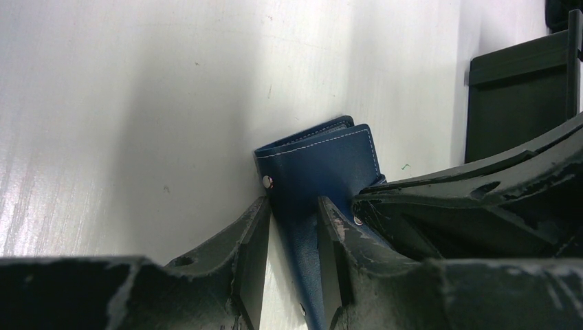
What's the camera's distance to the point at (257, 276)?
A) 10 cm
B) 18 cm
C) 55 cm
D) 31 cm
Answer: A) 10 cm
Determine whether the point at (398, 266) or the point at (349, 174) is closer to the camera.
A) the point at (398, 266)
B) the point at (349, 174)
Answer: A) the point at (398, 266)
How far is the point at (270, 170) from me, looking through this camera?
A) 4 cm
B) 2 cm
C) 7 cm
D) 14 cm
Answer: D) 14 cm
